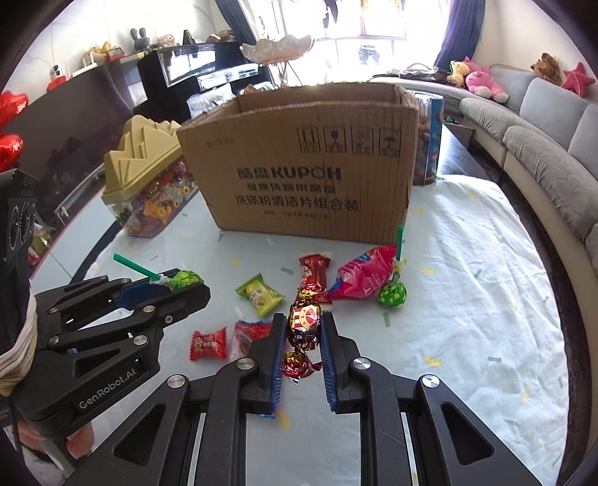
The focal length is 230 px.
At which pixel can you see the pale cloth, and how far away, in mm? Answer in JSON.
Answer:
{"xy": [467, 299], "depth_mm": 177}

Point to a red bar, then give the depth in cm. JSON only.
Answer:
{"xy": [314, 273], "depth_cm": 20.6}

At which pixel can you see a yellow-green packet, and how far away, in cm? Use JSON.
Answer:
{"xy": [260, 295], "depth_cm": 20.4}

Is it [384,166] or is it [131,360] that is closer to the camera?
[131,360]

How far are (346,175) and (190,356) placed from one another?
21.3cm

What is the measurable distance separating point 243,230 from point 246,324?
0.442ft

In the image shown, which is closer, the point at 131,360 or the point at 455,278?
the point at 131,360

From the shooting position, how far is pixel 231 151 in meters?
0.20

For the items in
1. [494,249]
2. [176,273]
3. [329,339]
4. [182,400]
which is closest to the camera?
[182,400]

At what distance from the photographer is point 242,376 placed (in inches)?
2.73

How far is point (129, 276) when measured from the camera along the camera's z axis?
0.884 feet

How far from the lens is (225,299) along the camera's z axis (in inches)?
8.79

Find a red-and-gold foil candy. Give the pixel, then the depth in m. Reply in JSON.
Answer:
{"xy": [304, 322], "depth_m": 0.109}

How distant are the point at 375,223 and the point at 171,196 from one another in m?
0.33

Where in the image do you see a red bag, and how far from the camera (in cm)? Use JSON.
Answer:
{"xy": [364, 275], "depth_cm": 17.8}

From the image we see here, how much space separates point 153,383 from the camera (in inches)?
6.46

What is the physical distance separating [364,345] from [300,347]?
3.46 inches

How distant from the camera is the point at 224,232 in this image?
29.6 centimetres

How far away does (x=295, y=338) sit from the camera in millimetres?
106

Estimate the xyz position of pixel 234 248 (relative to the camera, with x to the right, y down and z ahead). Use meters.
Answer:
(-0.082, -0.011, 0.272)

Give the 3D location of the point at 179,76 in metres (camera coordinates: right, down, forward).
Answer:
(-0.977, -1.442, 1.215)

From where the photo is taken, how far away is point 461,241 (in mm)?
225

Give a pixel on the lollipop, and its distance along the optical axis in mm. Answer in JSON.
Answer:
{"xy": [183, 279], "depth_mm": 139}
